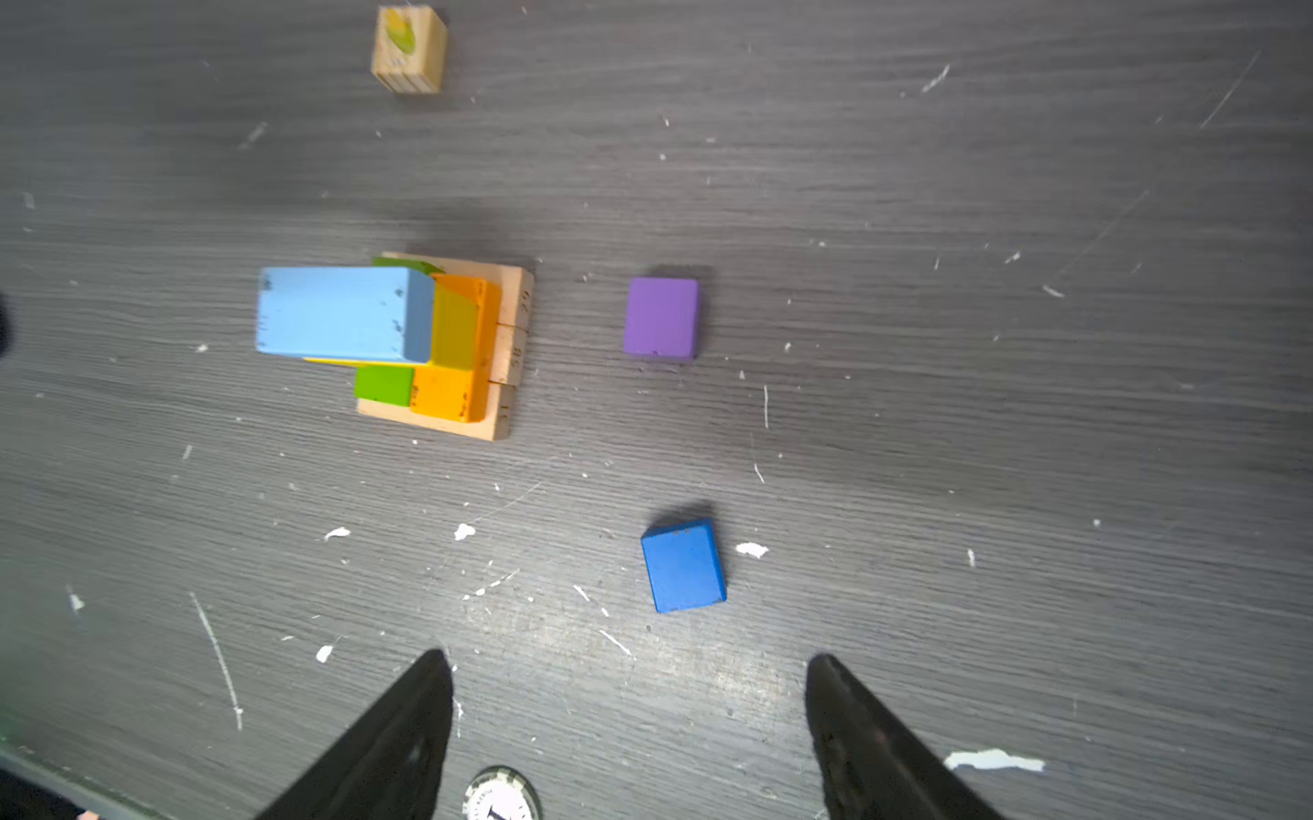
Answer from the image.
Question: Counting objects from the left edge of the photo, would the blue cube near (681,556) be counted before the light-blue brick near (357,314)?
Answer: No

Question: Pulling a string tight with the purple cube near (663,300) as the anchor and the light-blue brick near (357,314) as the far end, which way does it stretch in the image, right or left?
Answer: Left

